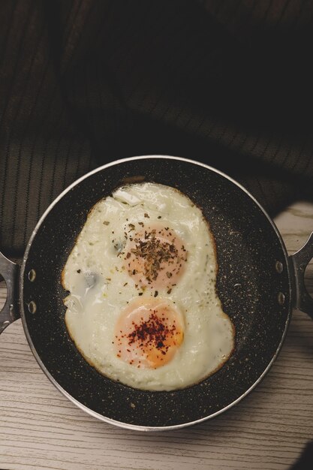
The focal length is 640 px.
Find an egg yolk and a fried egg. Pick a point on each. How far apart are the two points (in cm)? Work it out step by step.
Egg yolk: pixel (148, 333), depth ≈ 39.5 cm
Fried egg: pixel (147, 290), depth ≈ 40.0 cm
Difference across the image ≈ 2.6 cm
Depth difference = 40.0 - 39.5 = 0.5 cm
Distance = √(difference across the image² + depth difference²) = √(2.6² + 0.5²) = 2.6 cm
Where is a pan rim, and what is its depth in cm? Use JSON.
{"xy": [50, 375], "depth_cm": 37.2}
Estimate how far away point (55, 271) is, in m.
0.415
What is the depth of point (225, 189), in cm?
41.5
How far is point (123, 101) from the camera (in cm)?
38.5
